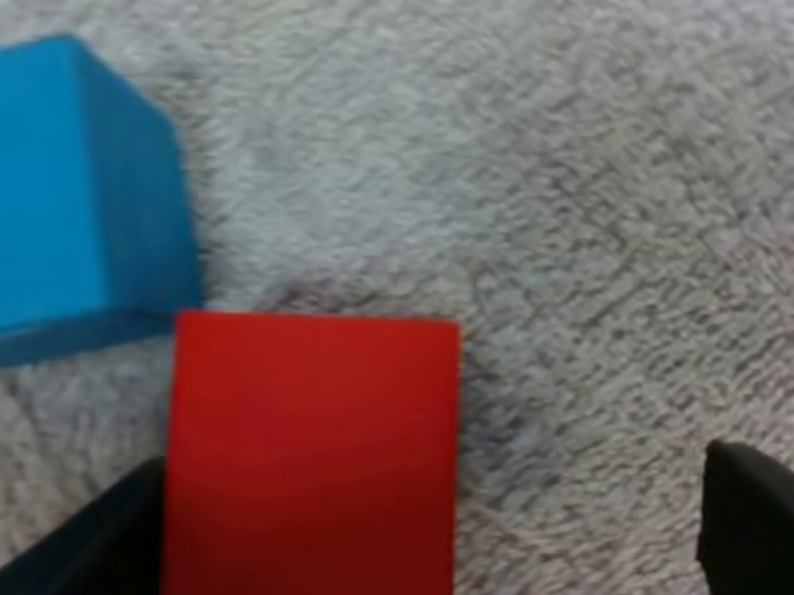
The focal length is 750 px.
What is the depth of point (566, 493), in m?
0.14
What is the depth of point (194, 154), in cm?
14.1
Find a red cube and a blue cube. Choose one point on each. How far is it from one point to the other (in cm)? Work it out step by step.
Red cube: pixel (312, 453), depth ≈ 9.9 cm
Blue cube: pixel (87, 186), depth ≈ 10.0 cm
Gap across the image ≈ 4.6 cm
Depth gap = 10.0 - 9.9 = 0.1 cm
Straight-line distance = √(gap across the image² + depth gap²) = √(4.6² + 0.1²) = 4.6 cm
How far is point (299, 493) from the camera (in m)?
0.10
